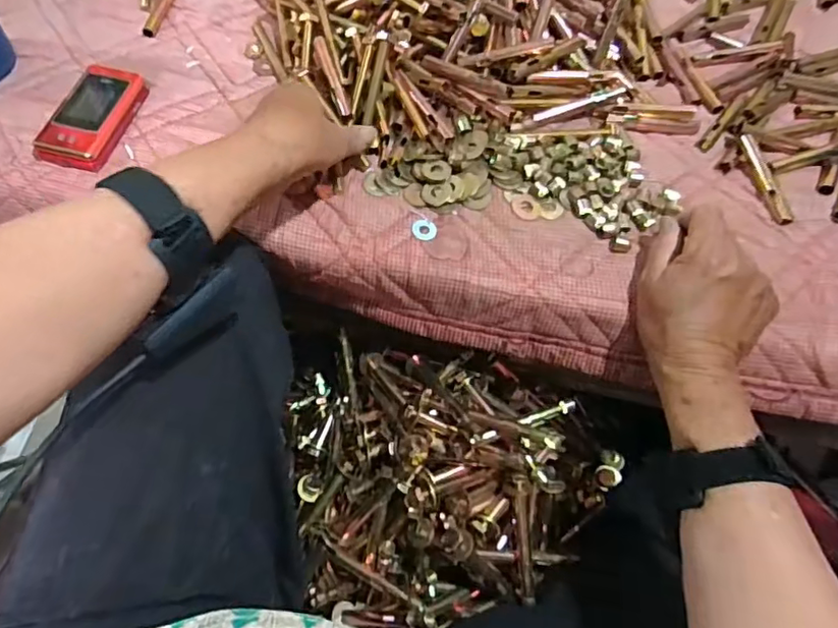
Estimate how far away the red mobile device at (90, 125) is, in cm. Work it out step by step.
Edge pixels: (121, 69), (61, 165)
Physical size ≈ 9.8 cm
Size in the image = √((121 - 61)² + (165 - 69)²) = 113 px
Focal length ≈ 570 px
Distance from the camera = focal length × physical size / size in the image = 570 × 9.8 / 113 = 49.4 cm
